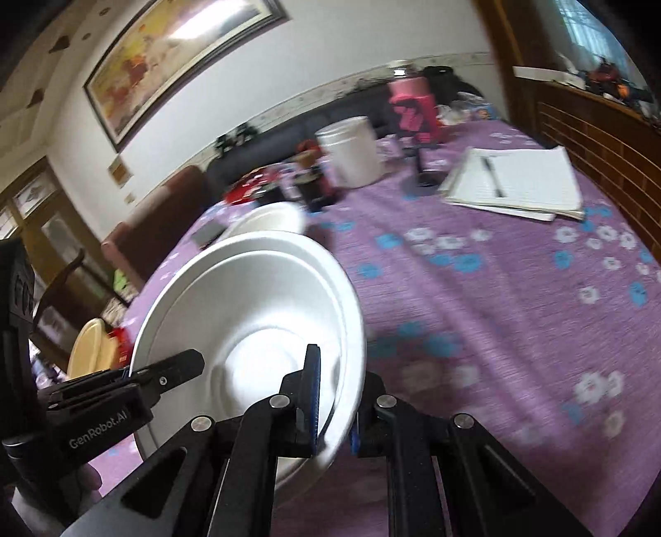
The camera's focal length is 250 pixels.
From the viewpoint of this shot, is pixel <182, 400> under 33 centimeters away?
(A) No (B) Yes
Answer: B
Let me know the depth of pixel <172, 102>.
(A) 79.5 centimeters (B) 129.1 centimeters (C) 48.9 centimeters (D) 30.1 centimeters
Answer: B
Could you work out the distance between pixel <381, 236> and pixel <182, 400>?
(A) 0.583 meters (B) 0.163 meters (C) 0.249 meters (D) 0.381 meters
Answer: C
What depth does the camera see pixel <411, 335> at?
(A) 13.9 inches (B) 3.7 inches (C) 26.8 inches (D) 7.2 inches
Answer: D
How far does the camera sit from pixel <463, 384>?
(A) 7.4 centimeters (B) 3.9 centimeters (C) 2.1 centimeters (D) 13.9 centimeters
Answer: D
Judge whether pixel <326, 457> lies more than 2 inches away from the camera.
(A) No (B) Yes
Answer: B
